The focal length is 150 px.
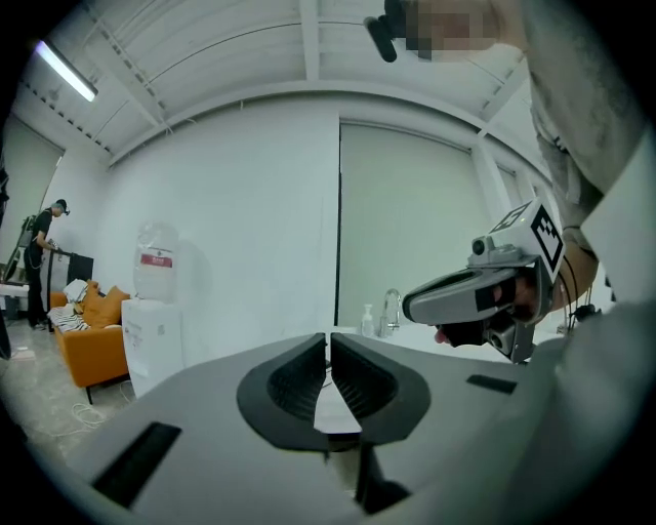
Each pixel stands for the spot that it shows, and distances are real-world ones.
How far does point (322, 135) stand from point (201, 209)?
39.24 inches

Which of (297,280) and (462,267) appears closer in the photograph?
(297,280)

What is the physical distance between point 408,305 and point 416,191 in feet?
4.121

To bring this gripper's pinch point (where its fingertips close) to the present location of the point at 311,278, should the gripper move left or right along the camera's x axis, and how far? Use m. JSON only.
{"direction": "left", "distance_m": 0.095}

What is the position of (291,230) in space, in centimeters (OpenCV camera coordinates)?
(-20.0, -17.9, 83.7)

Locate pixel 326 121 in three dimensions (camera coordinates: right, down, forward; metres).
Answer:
(-0.009, -1.105, 0.961)

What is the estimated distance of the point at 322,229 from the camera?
840 mm

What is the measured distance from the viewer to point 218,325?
75.2 centimetres

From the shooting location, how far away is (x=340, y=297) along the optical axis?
94.2 centimetres

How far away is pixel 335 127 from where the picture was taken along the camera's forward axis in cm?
95.3

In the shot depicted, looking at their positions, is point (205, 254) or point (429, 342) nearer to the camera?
point (429, 342)

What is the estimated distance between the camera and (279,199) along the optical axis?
861mm

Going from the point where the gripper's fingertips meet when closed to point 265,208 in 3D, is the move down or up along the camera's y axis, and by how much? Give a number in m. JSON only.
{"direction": "up", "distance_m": 0.372}

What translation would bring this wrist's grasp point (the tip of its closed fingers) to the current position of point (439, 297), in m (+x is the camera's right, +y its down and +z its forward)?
(0.086, -0.023, 0.002)

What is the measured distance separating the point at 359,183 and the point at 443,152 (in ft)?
3.403

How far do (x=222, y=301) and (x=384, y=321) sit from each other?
2.916 feet

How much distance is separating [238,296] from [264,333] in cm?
25.2

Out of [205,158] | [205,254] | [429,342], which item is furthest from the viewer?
[205,158]

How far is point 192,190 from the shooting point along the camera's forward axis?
34.25 inches

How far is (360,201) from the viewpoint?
1.031 meters

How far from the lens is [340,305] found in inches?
36.87

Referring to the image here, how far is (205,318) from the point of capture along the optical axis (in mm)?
754

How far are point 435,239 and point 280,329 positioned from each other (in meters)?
1.196

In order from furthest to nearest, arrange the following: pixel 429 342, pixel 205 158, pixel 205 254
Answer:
pixel 205 158
pixel 205 254
pixel 429 342

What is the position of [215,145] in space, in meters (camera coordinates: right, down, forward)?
(-0.928, -0.976, 0.929)

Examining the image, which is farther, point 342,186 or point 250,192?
point 342,186

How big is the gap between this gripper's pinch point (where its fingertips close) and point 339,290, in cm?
85.1
